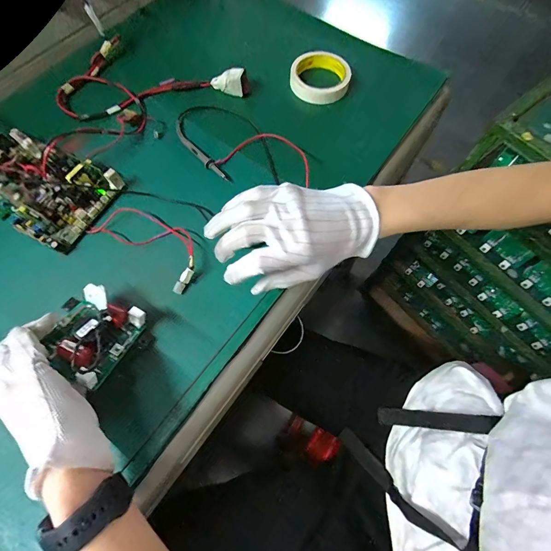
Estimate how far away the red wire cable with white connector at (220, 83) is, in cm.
48.7
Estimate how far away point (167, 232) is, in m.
0.39
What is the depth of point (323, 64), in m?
0.49
